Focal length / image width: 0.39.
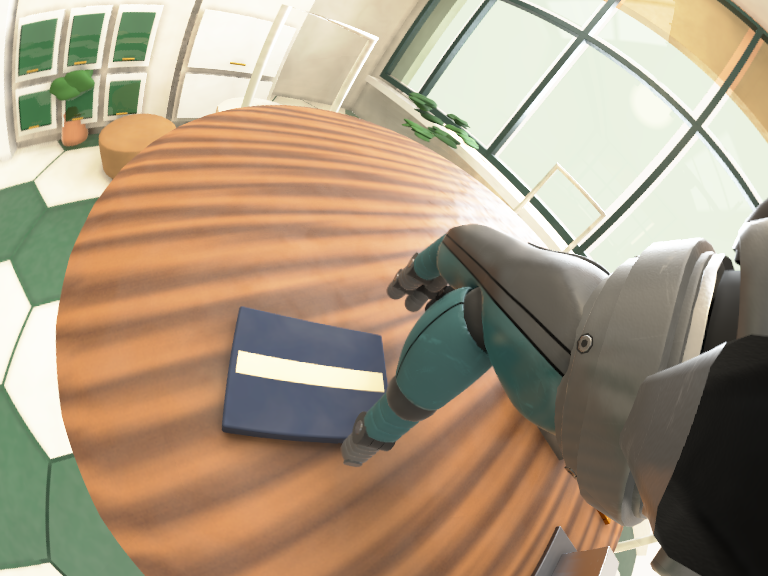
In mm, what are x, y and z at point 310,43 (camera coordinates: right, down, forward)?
(-719, -2393, 2148)

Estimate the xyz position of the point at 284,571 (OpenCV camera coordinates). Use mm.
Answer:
(-60, 172, 114)

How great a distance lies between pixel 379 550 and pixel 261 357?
160 mm

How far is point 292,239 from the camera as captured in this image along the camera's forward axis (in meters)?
0.294

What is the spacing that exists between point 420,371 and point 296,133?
492 millimetres

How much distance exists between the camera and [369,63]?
8.866ft

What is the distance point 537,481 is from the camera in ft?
0.815

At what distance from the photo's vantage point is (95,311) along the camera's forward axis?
0.471 feet

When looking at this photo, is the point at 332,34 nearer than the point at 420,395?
No

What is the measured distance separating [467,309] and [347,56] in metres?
3.485

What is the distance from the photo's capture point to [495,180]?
1.974m

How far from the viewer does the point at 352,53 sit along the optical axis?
2483 millimetres

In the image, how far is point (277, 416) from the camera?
0.166m

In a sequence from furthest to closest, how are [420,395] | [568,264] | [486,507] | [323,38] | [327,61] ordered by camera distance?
[327,61]
[323,38]
[486,507]
[420,395]
[568,264]

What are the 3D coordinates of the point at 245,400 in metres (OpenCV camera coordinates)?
(-0.086, 0.070, 0.161)

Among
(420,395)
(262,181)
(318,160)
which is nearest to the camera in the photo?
(420,395)

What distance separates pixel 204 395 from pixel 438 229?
0.411 metres

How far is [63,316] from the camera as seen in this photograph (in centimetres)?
12.6

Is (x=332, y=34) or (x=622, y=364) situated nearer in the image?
(x=622, y=364)

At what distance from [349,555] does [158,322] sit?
0.688 feet

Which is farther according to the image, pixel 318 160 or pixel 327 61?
pixel 327 61

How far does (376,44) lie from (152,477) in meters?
3.688

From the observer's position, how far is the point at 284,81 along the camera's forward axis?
2.385 meters
